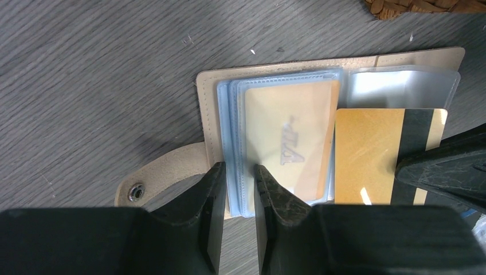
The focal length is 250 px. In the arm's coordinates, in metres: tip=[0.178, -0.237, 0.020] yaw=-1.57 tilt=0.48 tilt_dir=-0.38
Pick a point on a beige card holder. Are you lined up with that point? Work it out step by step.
Beige card holder: at (188, 161)
Spot straight below the gripper: (237, 168)
Gap right in the image ≈ -0.029 m
Gap up in the image ≈ 0.004 m
Image right, in the arm's axes = (cos(yaw), sin(yaw)) = (cos(-1.57), sin(-1.57)) = (0.001, -1.000)
Image up, in the arm's axes = (-sin(yaw), cos(yaw)) = (1.000, 0.001)
Move = gap right × image right + gap up × image up = -0.029 × (0.001, -1.000) + 0.004 × (1.000, 0.001) = (0.004, 0.029) m
Goal = tip + move = (0.178, -0.237) + (0.004, 0.029) = (0.182, -0.208) m
Distance to move = √(0.004² + 0.029²) = 0.029 m
Lined up (within 0.02 m)? 0.029 ≥ 0.02, so no
